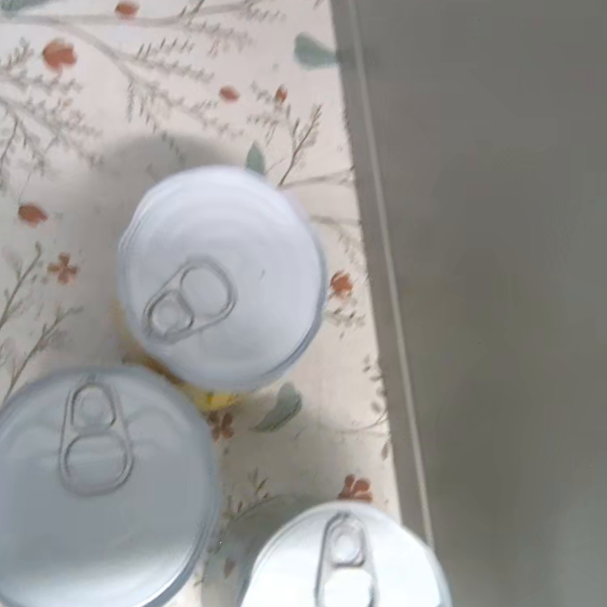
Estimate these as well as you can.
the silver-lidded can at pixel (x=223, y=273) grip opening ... 73 mm
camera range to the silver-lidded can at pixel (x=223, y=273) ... 190 mm
